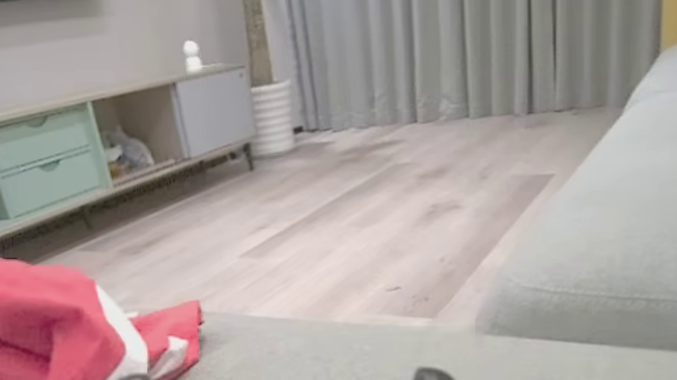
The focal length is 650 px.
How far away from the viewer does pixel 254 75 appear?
3596 mm

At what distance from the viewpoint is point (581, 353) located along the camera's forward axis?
15.67 inches

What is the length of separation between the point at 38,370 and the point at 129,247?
6.465ft

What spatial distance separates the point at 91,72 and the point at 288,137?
1.111 metres

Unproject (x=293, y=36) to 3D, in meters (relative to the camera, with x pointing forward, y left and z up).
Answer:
(4.263, 0.287, 0.914)

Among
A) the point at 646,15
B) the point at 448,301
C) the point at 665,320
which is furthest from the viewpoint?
the point at 646,15

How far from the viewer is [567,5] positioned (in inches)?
140.52

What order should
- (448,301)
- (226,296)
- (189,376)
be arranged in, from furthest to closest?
(226,296) > (448,301) > (189,376)

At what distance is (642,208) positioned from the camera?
701 millimetres

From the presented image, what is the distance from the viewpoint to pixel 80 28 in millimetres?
2847

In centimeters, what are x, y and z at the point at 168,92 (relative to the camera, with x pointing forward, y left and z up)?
(281.8, 71.4, 40.1)

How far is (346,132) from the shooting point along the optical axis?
409.9 centimetres

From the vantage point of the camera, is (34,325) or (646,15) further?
(646,15)

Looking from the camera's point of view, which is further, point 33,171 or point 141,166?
point 141,166

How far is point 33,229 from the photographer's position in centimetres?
259.3

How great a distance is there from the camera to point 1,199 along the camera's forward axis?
2.089 meters

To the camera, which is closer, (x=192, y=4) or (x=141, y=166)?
(x=141, y=166)

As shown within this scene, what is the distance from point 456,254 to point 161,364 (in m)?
1.369

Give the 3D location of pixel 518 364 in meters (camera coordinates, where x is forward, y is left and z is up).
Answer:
(0.390, -0.109, -0.105)

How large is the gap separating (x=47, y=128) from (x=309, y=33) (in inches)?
87.61

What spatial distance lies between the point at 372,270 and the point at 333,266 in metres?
0.119

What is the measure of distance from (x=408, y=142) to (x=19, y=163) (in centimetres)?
189.7

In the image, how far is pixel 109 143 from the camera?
2737 mm
